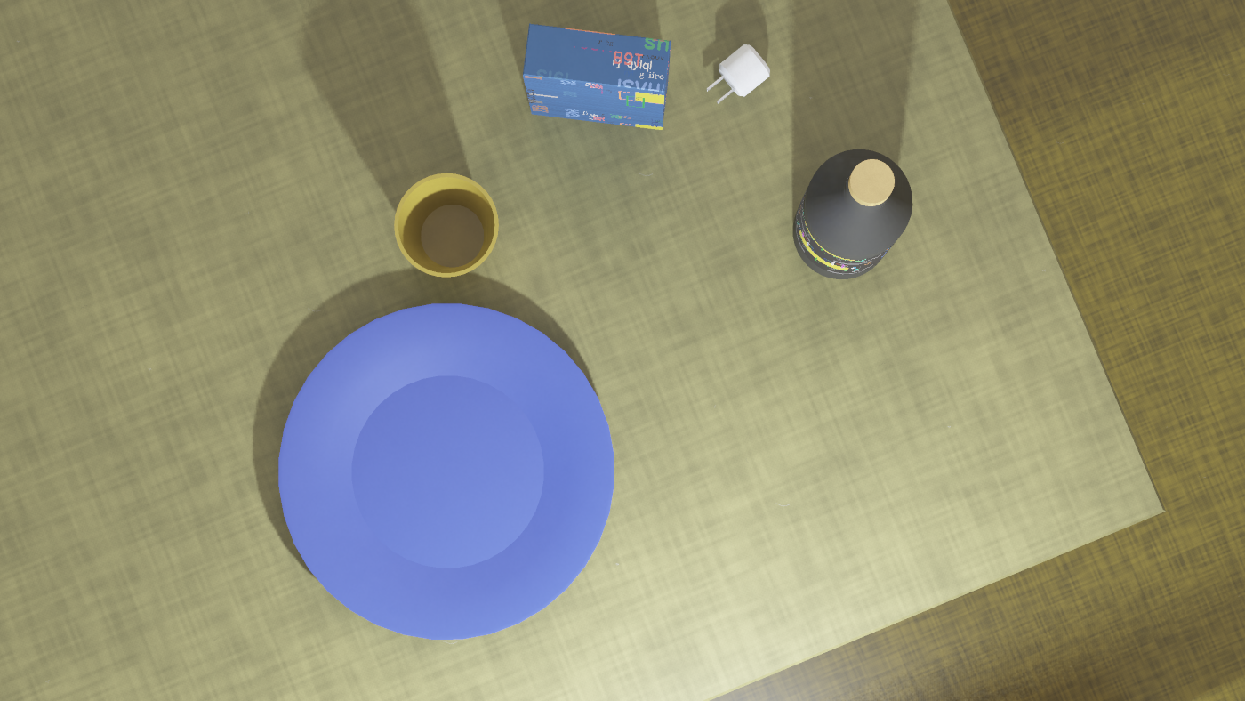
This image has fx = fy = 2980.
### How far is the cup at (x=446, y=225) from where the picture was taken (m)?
2.31 m.

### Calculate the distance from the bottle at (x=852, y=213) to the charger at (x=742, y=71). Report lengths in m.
0.26 m.

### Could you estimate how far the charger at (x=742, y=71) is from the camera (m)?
2.30 m.

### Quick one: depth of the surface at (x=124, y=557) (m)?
2.30 m.

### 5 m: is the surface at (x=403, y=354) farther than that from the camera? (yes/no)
No.

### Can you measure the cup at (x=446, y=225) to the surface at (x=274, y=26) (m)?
0.21 m.

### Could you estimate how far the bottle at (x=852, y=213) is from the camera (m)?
2.08 m.

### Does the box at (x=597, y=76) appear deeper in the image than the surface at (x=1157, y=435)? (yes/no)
No.

